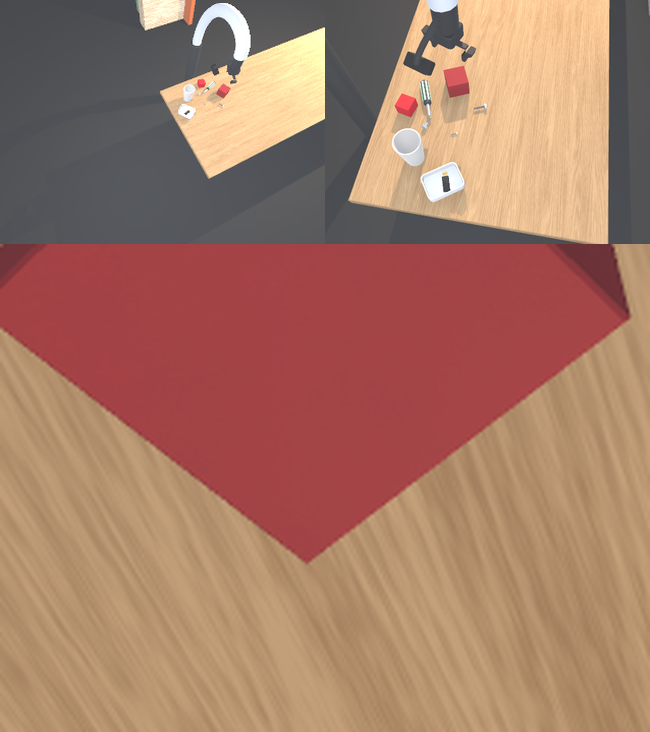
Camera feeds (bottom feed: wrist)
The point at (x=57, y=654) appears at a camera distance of 30 centimetres.
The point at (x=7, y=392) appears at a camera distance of 26 centimetres.
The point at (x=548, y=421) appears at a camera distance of 26 centimetres.
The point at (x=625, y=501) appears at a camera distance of 27 centimetres.
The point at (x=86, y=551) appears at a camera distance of 28 centimetres.
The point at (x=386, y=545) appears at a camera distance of 28 centimetres.
